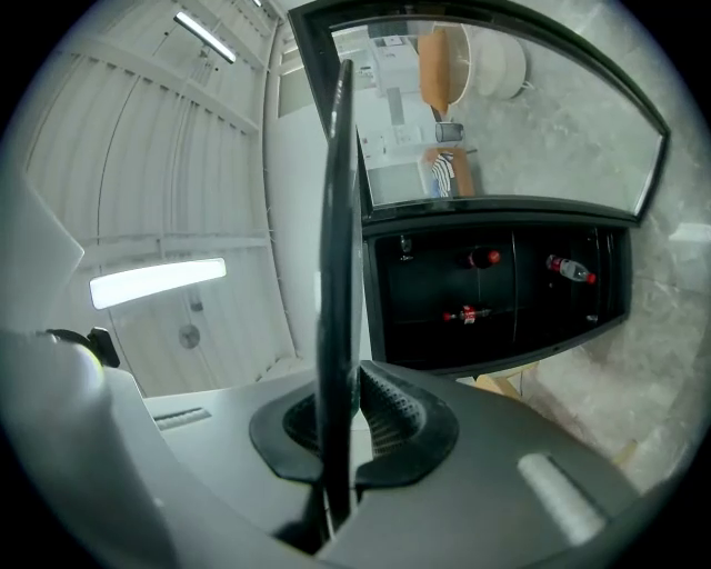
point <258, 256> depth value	2.25 m.
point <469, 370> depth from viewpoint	0.33 m.
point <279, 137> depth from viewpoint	1.91 m.
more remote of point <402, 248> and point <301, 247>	Point <301, 247>.
